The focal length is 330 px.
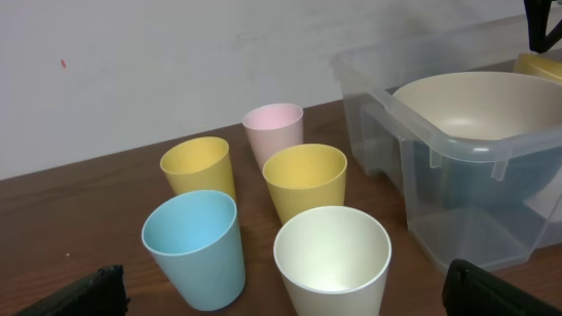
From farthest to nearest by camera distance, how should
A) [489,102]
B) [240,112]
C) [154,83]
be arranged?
1. [240,112]
2. [154,83]
3. [489,102]

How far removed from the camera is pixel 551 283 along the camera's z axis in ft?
0.866

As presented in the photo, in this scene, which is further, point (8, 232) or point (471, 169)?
point (8, 232)

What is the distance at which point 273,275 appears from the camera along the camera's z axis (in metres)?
0.311

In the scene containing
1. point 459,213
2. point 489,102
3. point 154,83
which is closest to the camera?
point 459,213

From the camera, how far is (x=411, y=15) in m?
0.592

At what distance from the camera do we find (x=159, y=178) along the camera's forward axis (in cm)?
49.9

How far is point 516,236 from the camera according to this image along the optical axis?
0.265m

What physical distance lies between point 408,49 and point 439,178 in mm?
231

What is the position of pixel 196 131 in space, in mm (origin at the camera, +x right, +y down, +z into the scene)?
(-156, -48, 616)

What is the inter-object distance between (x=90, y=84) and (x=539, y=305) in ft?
2.025

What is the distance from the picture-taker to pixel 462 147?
20.6 cm

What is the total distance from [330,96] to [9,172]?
0.595 meters

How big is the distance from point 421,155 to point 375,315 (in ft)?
0.396

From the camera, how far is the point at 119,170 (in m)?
0.539

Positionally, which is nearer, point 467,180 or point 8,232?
point 467,180

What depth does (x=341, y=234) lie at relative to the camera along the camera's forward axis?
0.855 ft

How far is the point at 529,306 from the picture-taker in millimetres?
66

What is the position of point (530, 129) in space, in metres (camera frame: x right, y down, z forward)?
(0.259, -0.029, 0.346)

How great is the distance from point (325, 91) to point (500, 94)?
308 millimetres

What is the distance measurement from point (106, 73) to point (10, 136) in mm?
202

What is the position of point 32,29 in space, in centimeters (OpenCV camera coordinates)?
(-37.1, -19.3, 49.1)

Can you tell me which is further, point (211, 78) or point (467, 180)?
point (211, 78)
